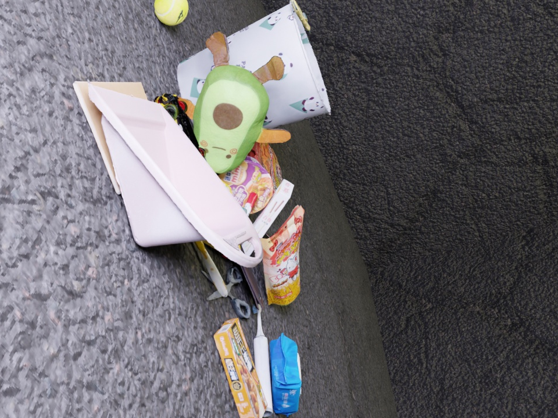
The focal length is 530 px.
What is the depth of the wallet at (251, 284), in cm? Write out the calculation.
Endpoints: (244, 266), (262, 310)
Actual size ≈ 8.9 cm
Size in pixels = √((262 − 244)² + (310 − 266)²) = 48 px
Depth = focal length × actual size / size in pixels = 530 × 8.9 / 48 = 98.3 cm
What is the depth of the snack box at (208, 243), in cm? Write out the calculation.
Endpoints: (227, 182), (209, 247)
Actual size ≈ 11.8 cm
Size in pixels = √((227 − 209)² + (247 − 182)²) = 67 px
Depth = focal length × actual size / size in pixels = 530 × 11.8 / 67 = 93.3 cm
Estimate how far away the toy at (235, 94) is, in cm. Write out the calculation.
Endpoints: (221, 32), (221, 174)
Actual size ≈ 24.7 cm
Size in pixels = 174 − 32 = 142 px
Depth = focal length × actual size / size in pixels = 530 × 24.7 / 142 = 92.2 cm
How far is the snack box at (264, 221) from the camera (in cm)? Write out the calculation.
Endpoints: (290, 182), (243, 251)
Actual size ≈ 16.6 cm
Size in pixels = √((290 − 243)² + (251 − 182)²) = 83 px
Depth = focal length × actual size / size in pixels = 530 × 16.6 / 83 = 106.0 cm
